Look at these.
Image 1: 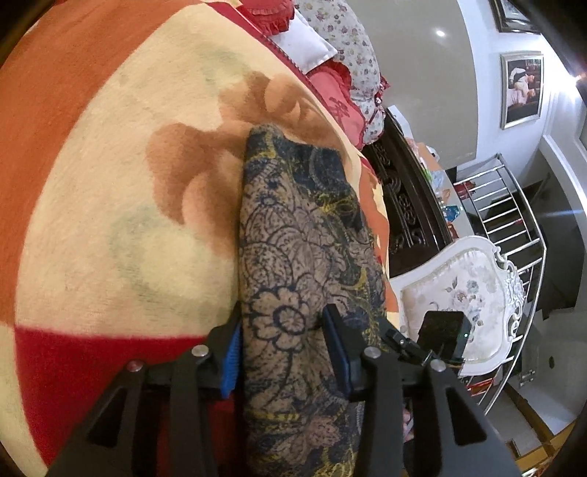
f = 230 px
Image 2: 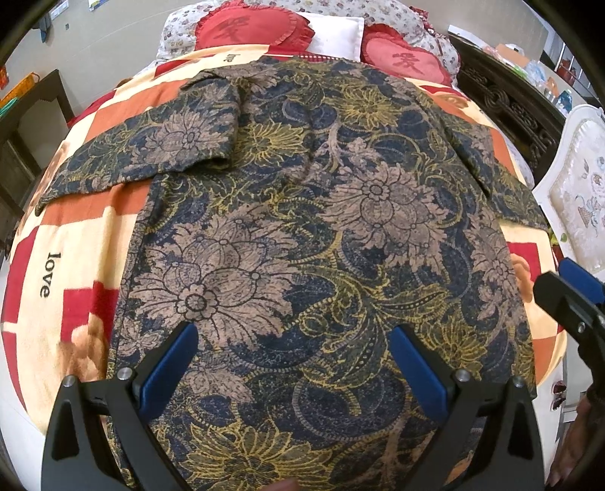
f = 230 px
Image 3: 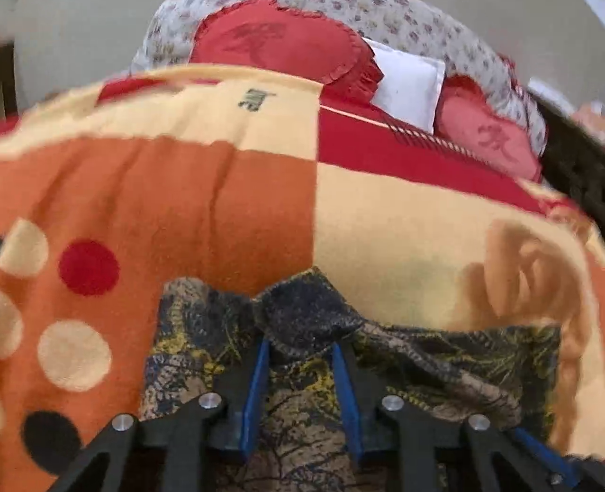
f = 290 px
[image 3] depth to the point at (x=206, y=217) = 126 mm.
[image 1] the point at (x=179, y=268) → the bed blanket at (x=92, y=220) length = 46 mm.
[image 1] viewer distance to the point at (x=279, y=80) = 154 mm.
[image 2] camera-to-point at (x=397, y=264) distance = 186 mm.
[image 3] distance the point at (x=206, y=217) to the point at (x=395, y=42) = 777 mm.
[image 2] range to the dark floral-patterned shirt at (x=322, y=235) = 197 mm.
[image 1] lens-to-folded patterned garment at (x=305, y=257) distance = 124 mm.
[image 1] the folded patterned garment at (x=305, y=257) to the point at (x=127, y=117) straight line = 123 mm.
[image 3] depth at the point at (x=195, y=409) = 67 mm.
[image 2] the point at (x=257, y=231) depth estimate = 195 mm.
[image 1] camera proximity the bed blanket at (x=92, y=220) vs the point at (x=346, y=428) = The bed blanket at (x=92, y=220).
